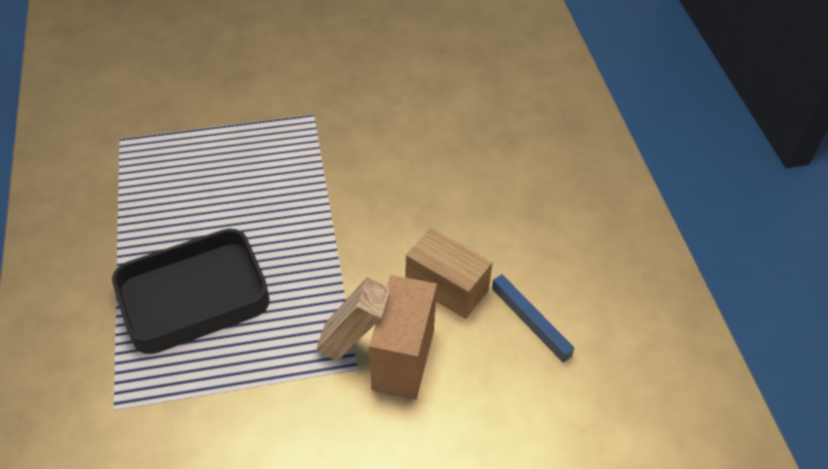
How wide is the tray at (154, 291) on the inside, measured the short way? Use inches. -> 4.7
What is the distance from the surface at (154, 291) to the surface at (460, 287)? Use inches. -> 15.8
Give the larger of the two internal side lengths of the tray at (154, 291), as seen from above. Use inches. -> 6.7
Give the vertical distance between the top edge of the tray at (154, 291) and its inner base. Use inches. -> 1.1
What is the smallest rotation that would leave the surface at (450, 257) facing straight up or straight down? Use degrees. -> 0
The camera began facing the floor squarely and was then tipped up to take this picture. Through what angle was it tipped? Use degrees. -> 38
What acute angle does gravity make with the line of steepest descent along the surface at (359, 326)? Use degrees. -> 0
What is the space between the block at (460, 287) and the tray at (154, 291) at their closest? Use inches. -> 7.0
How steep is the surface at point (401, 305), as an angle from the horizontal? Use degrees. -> 0
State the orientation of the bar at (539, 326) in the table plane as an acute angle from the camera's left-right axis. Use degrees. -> 53
